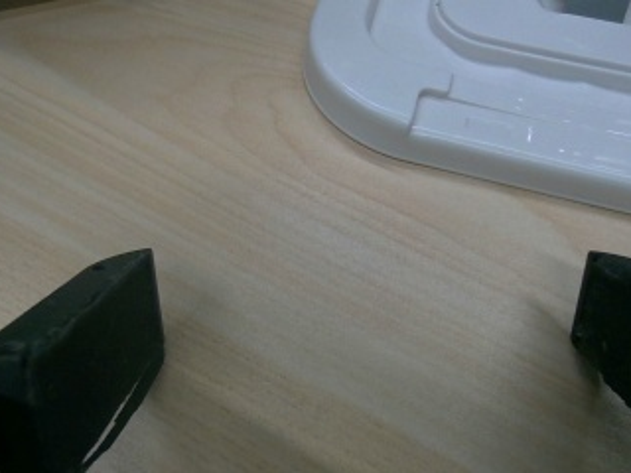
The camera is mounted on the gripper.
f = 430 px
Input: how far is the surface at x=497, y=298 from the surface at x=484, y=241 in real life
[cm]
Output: Around 1.5 cm
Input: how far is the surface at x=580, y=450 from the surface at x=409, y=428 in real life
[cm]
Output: Around 3.5 cm
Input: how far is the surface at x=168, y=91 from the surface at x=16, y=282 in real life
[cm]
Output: Around 6.9 cm
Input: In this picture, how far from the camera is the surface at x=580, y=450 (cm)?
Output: Around 8.5 cm
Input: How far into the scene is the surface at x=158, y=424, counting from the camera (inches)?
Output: Around 3.6 in
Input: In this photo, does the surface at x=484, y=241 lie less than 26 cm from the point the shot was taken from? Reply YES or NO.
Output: YES
